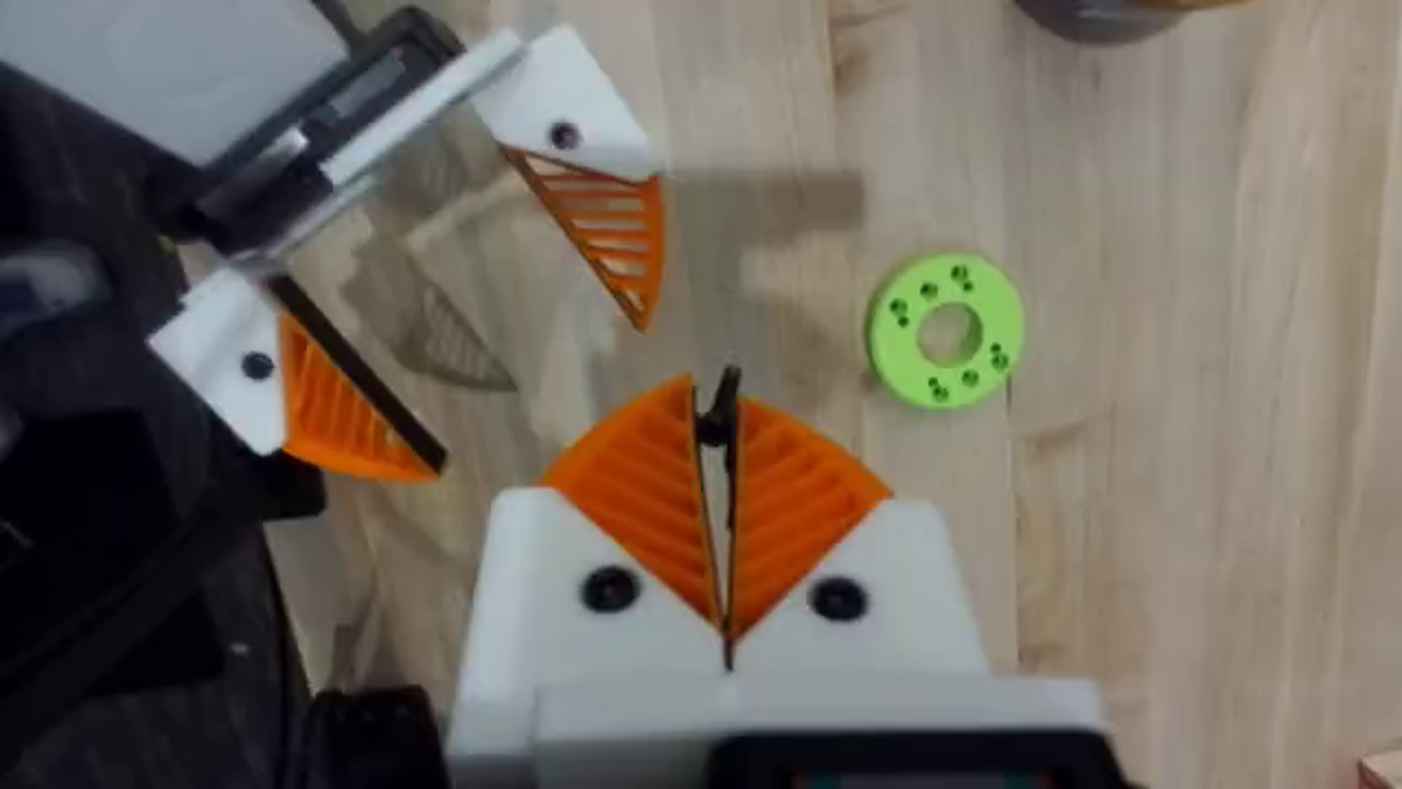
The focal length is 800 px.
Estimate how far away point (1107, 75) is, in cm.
44.0
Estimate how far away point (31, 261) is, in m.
1.192
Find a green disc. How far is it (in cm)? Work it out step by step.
Pixel: (947, 281)
Opposite edges: (868, 332), (1021, 332)
Size in the image = 1021 - 868 = 153 px
Real size ≈ 8.8 cm
Depth = focal length · real size / size in the image = 800 · 8.8 / 153 = 46.0 cm
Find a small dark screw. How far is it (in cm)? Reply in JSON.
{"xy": [610, 590], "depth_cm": 13.9}
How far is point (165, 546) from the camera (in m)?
0.351
